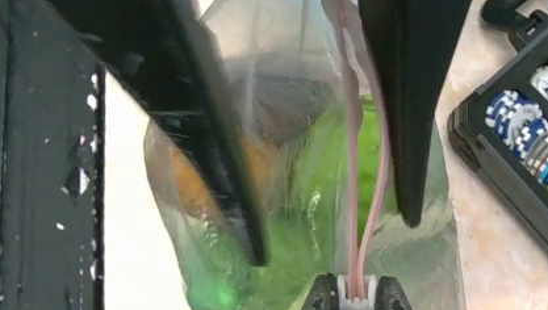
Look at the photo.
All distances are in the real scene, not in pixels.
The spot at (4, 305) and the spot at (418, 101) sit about 0.382 metres from each other.
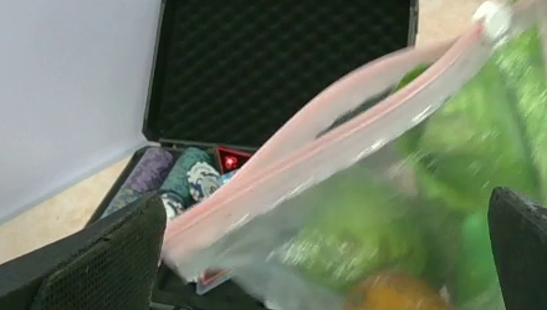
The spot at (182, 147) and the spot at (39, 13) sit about 0.227 metres from each other.
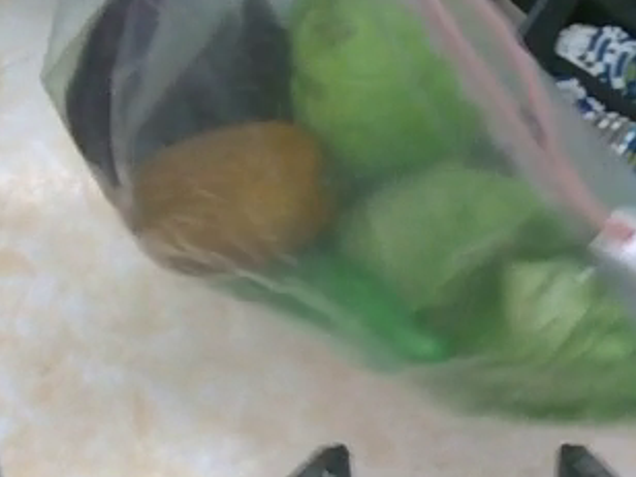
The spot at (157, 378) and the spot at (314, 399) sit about 0.076 metres from each other.
